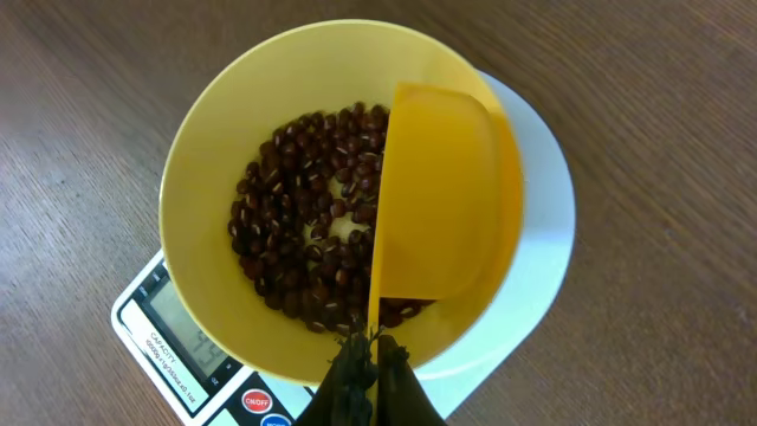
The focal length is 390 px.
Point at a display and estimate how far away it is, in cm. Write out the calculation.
Position in the image: (206, 354)
Edges: (157, 292), (215, 369)
Span in the image = sqrt((215 - 157)^2 + (369 - 292)^2) = 96 px
Real span ≈ 4.9 cm
Distance = focal length * real span / span in the image = 390 * 4.9 / 96 = 19.9 cm
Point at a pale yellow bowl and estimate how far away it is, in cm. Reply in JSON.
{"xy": [337, 63], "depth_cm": 14.5}
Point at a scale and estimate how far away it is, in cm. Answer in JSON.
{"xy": [217, 392], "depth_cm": 18.3}
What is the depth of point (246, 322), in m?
0.13
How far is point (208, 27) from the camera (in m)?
0.24
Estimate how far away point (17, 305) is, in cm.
22.4
